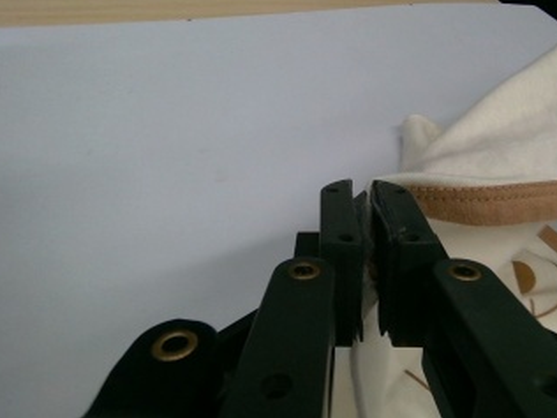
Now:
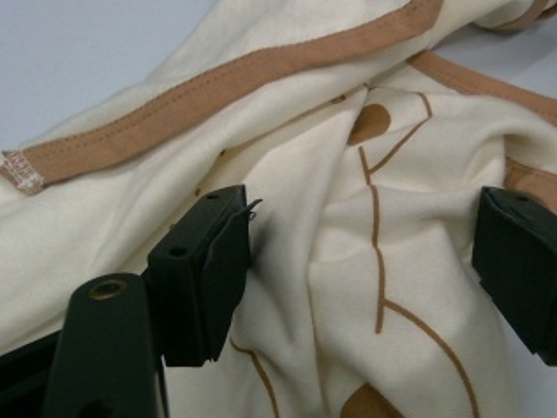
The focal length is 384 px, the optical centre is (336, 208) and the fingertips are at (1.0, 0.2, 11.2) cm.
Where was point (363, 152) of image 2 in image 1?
[533, 304]
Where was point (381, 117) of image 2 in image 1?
[526, 273]
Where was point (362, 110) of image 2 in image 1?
[513, 264]
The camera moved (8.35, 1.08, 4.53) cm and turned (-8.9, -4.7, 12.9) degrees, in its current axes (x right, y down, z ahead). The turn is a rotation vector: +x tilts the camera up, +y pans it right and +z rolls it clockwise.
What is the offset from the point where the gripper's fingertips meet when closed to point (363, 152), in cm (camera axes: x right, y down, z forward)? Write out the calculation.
Same point in image 1: (533, 304)
Lens distortion: small
Corrected for the turn = (533, 304) rotated by (8.9, 4.7, -12.9) degrees = (581, 195)
Shift in x = 581 - 363 = 218 px
Pixels from centre = 581 - 336 = 245 px
Depth = (focal length * move right - pixels from centre * move ahead) / shift = (384 * 8.35 - 245 * 4.53) / 218 = (3206.4 - 1109.85) / 218 = 2096.55 / 218 = 9.6 cm
Right of the camera = (x - centre x) * depth / focal length = (363 - 336) * 9.6 / 384 = 0.7 cm
Down from the camera = (y - centre y) * depth / focal length = (152 - 208) * 9.6 / 384 = -1.4 cm
From the fingertips = (right, down, depth) - fingertips = (0.7, -1.4, 9.6) - (1.0, 0.2, 11.2) = (-0.3, -1.6, -1.6) cm
If I closed now, would that point be between the fingertips? no
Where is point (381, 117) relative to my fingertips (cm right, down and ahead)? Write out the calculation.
Same point in image 1: (526, 273)
Lens distortion: small
Corrected for the turn = (526, 273) rotated by (8.9, 4.7, -12.9) degrees = (569, 166)
Shift in x = 569 - 381 = 188 px
Pixels from centre = 569 - 336 = 233 px
Depth = (focal length * move right - pixels from centre * move ahead) / shift = (384 * 8.35 - 233 * 4.53) / 188 = (3206.4 - 1055.49) / 188 = 2150.91 / 188 = 11.4 cm
Right of the camera = (x - centre x) * depth / focal length = (381 - 336) * 11.4 / 384 = 1.3 cm
Down from the camera = (y - centre y) * depth / focal length = (117 - 208) * 11.4 / 384 = -2.7 cm
From the fingertips = (right, down, depth) - fingertips = (1.3, -2.7, 11.4) - (1.0, 0.2, 11.2) = (0.3, -2.9, 0.2) cm
If I closed now, would that point be between the fingertips? no
